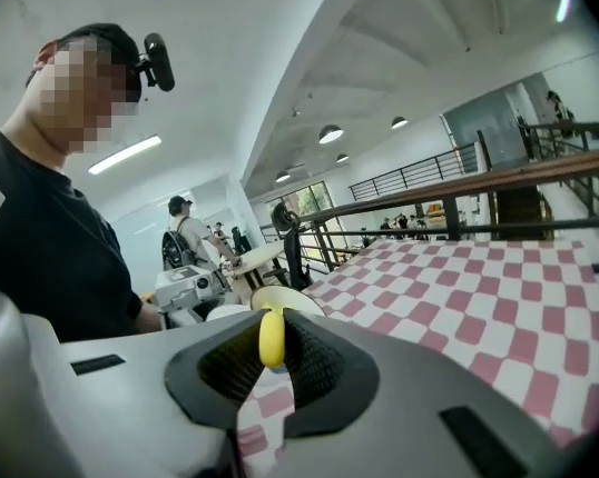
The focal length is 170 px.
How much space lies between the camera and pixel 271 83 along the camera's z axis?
44.19 inches

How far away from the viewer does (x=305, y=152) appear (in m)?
5.896

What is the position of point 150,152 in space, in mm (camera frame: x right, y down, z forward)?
(-2890, -1674, 2290)

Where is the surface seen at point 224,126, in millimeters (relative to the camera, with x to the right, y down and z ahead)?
(-1509, -2334, 2801)

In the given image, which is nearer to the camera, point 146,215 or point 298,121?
point 146,215

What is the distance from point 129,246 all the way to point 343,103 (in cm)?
615.2

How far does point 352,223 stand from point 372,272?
23.977 ft

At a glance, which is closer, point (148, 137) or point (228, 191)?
point (148, 137)

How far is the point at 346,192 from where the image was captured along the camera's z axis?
7921mm

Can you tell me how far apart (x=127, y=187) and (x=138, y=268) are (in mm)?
1680

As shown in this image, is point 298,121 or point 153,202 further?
point 298,121

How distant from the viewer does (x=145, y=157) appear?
2269mm

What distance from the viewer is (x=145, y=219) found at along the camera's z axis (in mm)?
2487

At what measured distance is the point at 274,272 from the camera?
1546mm

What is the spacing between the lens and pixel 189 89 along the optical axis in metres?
1.701

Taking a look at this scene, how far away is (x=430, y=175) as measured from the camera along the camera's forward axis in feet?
15.689

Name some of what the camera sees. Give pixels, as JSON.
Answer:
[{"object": "yellow brush", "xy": [273, 338]}]

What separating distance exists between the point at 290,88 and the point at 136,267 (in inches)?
153.72
